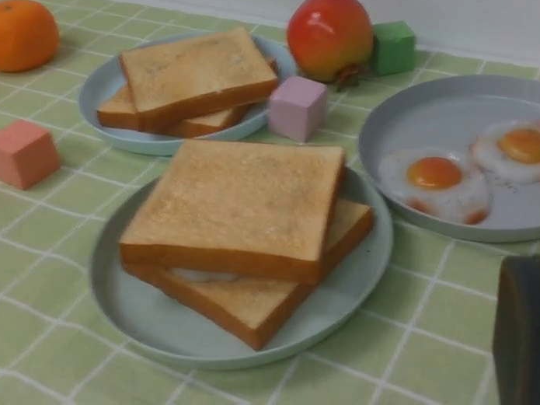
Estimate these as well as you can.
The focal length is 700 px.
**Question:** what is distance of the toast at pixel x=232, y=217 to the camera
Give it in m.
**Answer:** About 0.423 meters.

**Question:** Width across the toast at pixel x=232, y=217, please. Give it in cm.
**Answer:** I'd estimate 11.6 centimeters.

